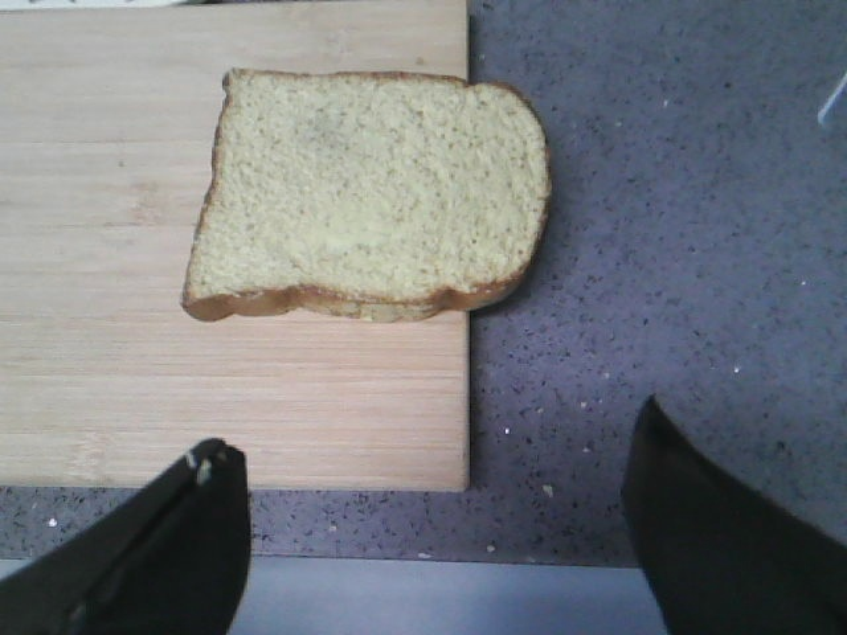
The sideways correction needed to align the end effector with the bread at pixel (380, 197) is 2.0 centimeters to the left.
Counting only the direction the gripper points, the bread at pixel (380, 197) is ahead of the jaw tips by 16.5 centimeters.
The up/down move of the end effector in its own frame that lines it up with the bread at pixel (380, 197) is 1.8 centimeters up.
